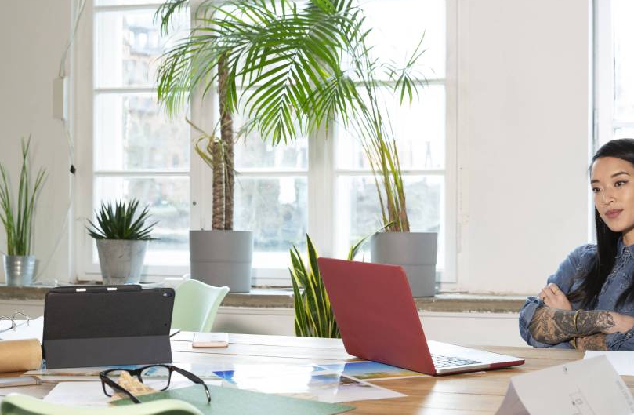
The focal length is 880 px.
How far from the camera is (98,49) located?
180 inches

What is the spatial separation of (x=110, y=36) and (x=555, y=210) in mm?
2425

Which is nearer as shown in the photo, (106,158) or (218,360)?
(218,360)

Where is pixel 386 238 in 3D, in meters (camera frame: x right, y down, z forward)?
(0.30, 0.13, 3.78)

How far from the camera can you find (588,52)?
3.90 m

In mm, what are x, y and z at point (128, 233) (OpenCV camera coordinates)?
(-888, 122, 4165)

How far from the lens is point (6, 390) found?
1769 millimetres

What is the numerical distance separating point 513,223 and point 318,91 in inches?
42.0

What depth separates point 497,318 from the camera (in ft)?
12.5

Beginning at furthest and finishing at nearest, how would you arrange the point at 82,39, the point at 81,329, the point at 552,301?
the point at 82,39 → the point at 552,301 → the point at 81,329

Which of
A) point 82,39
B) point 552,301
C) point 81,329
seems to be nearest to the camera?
point 81,329

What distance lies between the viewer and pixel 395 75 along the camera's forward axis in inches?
162

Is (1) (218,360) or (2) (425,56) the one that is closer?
(1) (218,360)

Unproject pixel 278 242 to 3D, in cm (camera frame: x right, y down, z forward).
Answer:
(-19, 17, 435)

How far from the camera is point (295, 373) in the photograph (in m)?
1.94

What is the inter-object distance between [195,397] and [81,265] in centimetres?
310

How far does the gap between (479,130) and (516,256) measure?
598 millimetres

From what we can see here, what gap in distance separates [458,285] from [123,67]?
6.73ft

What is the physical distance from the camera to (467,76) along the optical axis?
4.04 metres

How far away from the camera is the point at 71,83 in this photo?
4.57m

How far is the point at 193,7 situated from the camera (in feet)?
14.5

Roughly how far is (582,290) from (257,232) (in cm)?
198
